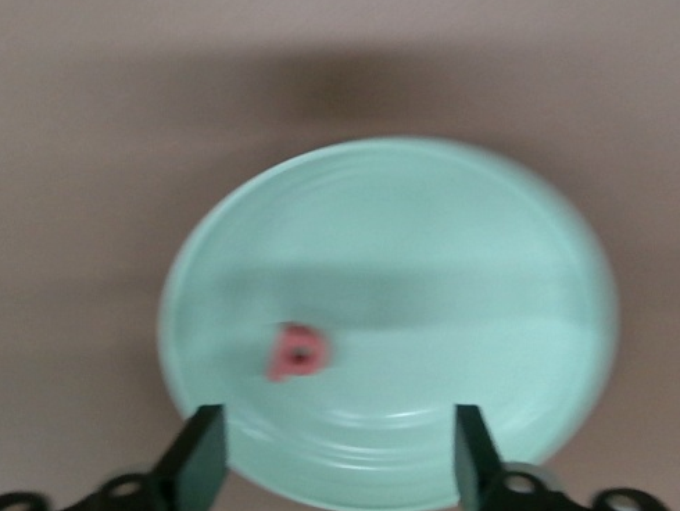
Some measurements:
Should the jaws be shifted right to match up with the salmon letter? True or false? False.
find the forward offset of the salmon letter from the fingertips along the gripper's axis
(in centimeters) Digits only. 9.4
